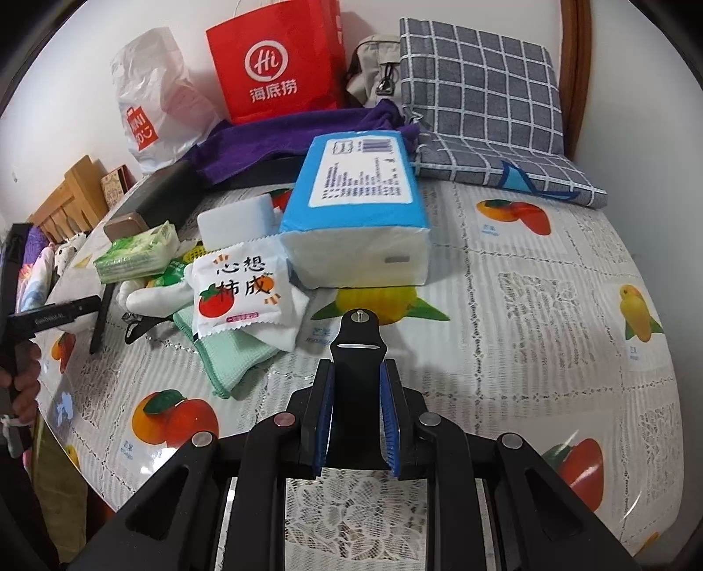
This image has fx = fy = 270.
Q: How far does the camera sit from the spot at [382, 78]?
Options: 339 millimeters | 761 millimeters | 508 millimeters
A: 339 millimeters
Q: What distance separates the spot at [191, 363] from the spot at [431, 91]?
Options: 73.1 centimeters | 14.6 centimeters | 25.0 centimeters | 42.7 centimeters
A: 42.7 centimeters
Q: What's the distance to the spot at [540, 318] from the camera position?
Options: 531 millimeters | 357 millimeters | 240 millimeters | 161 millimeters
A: 161 millimeters
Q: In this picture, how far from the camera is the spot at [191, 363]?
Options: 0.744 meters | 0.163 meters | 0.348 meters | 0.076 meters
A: 0.163 meters
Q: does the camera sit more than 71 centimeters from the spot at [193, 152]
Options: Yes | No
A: No
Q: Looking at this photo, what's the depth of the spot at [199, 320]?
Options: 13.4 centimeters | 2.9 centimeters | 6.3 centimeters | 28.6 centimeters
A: 13.4 centimeters
